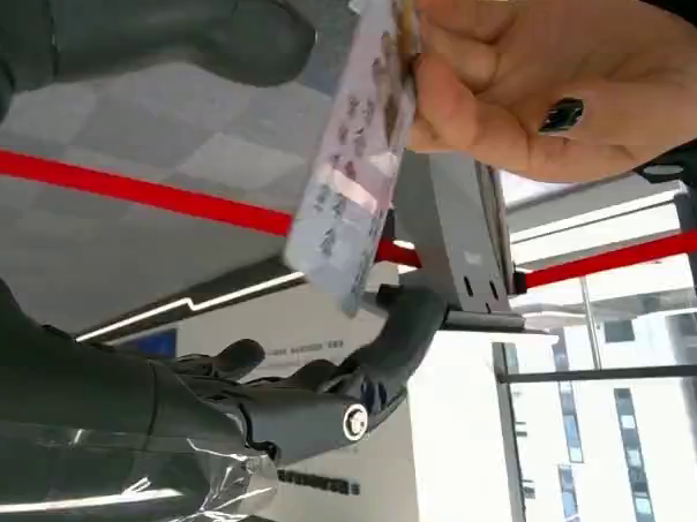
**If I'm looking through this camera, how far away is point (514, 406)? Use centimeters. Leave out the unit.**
379.8

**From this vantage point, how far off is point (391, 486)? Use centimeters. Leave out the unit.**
307.5

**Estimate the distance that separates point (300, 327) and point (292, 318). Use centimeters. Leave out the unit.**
13.4

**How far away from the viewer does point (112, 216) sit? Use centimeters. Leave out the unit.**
323.3

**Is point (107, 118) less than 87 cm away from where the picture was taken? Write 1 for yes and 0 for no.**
0

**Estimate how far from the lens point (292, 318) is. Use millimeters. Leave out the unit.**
4127

